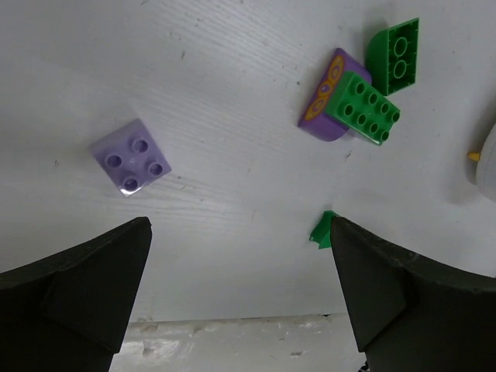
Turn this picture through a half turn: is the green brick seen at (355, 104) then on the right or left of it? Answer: left
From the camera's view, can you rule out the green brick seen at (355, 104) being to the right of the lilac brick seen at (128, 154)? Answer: no
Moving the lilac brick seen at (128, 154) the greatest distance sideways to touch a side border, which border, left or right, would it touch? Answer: right
